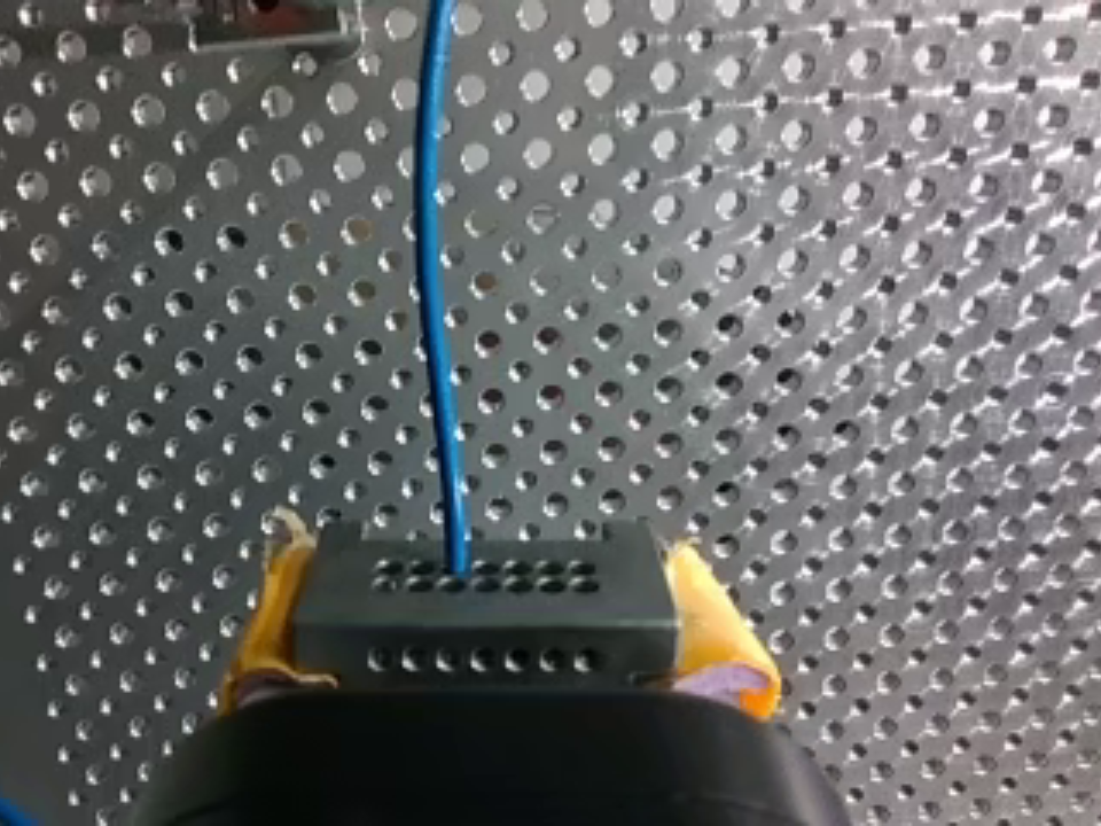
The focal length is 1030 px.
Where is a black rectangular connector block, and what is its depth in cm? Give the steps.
Position in the image: (559, 617)
Edges: (297, 605), (672, 605)
Size in pixels = 672 - 297 = 375 px
Real size ~ 4.3 cm
Depth = focal length * real size / size in pixels = 1030 * 4.3 / 375 = 11.8 cm
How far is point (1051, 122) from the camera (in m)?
0.327
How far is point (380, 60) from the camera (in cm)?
31.6
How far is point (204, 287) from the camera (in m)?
0.339
